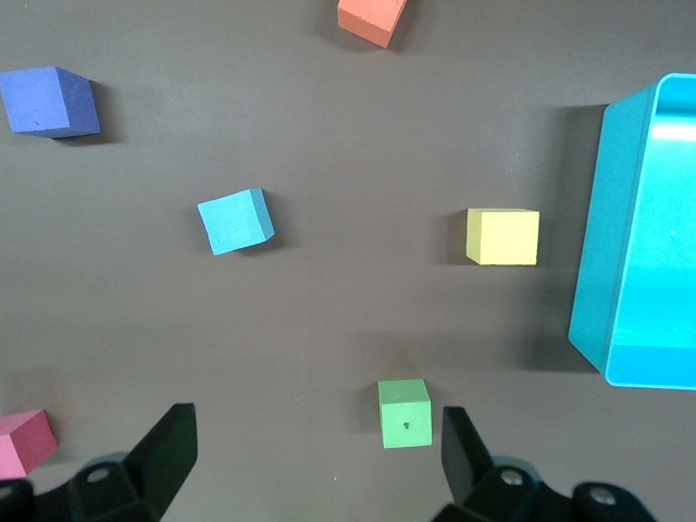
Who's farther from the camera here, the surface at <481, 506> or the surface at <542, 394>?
the surface at <542, 394>
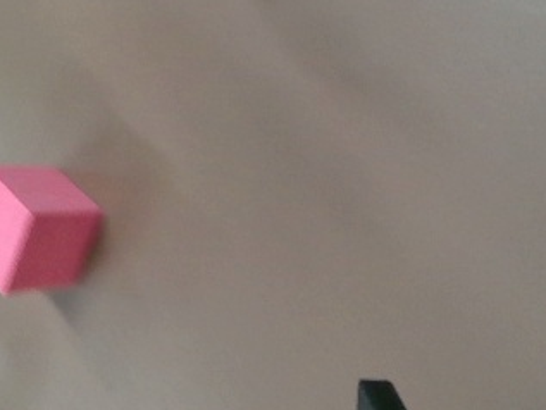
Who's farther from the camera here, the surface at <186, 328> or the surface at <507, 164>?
the surface at <186, 328>
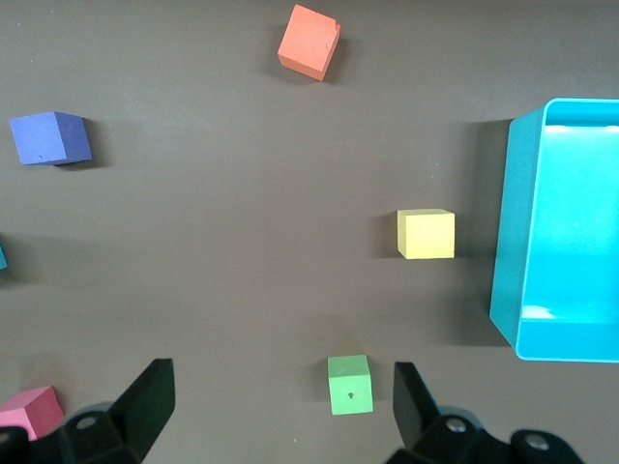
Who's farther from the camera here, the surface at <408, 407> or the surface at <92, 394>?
the surface at <92, 394>
